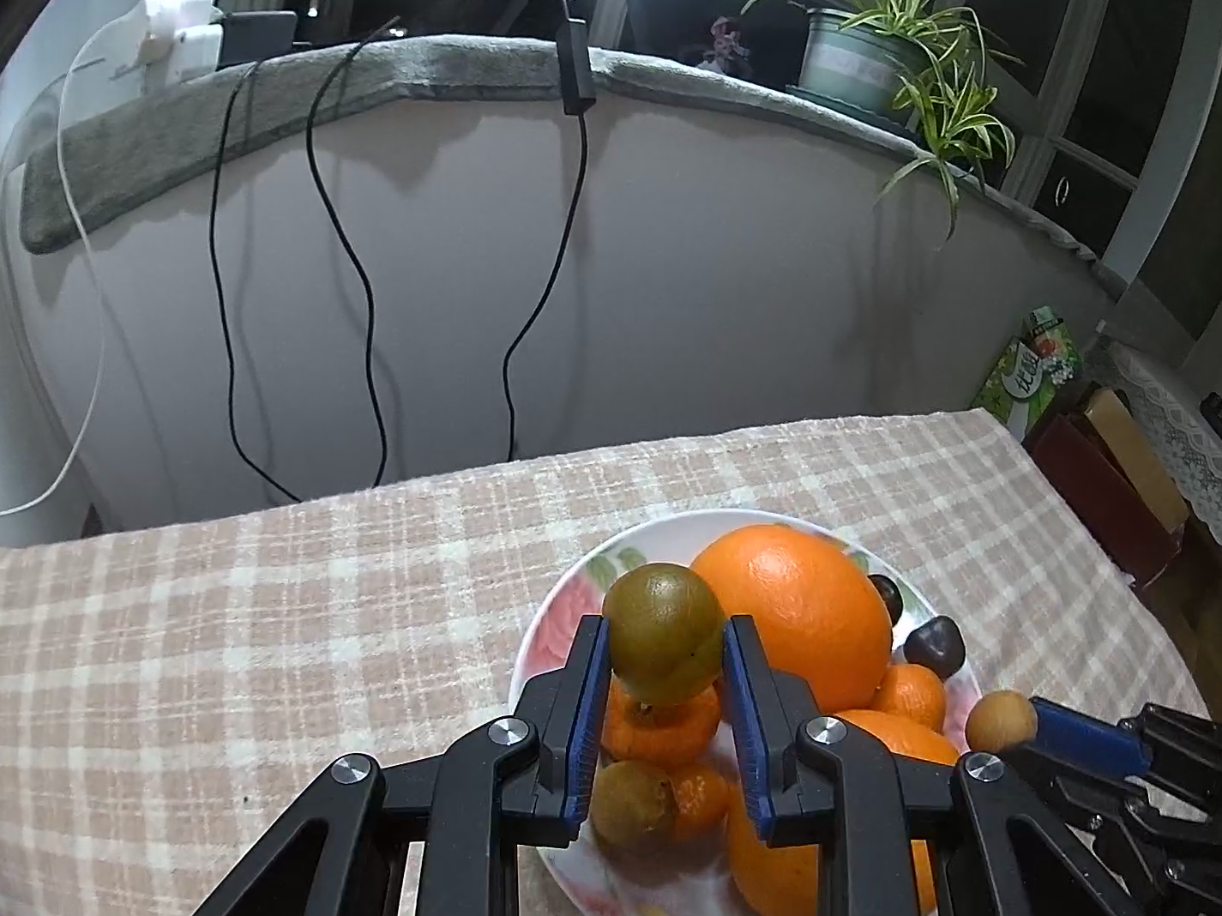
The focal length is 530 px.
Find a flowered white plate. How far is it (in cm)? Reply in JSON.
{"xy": [675, 906], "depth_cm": 11.9}
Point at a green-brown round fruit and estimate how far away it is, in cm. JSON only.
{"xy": [665, 616], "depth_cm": 11.4}
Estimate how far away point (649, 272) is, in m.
0.404
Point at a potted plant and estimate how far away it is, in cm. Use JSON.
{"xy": [956, 124], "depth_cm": 27.1}
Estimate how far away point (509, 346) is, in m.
0.402
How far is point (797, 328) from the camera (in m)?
0.519
